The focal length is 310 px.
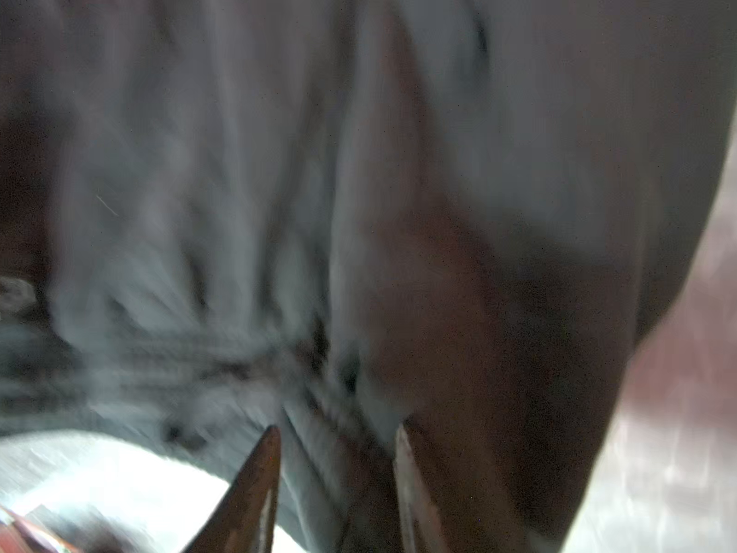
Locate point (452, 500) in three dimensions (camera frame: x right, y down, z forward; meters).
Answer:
(0.017, 0.044, 0.069)

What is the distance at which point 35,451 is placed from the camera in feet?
0.69

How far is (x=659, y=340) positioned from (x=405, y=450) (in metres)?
0.13

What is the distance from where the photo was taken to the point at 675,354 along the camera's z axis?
15.0 cm

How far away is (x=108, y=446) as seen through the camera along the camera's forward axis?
199mm

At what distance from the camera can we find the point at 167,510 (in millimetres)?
193

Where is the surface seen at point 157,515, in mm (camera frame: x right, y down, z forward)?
(-140, 148, 194)

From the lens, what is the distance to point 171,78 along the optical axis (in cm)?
13.2

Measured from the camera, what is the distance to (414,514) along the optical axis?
0.255ft

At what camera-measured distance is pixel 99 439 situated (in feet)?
0.66

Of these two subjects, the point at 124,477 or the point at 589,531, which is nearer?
the point at 589,531

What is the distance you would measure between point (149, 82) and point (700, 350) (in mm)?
270

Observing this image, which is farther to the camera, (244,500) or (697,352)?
(697,352)

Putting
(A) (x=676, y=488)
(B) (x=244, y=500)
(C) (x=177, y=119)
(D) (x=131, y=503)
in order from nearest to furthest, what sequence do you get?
(B) (x=244, y=500) < (C) (x=177, y=119) < (A) (x=676, y=488) < (D) (x=131, y=503)

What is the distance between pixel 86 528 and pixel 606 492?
0.32 m

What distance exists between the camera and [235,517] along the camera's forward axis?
0.06 m

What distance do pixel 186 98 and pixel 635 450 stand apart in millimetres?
249

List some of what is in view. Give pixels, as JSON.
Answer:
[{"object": "black cloth", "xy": [209, 167]}]
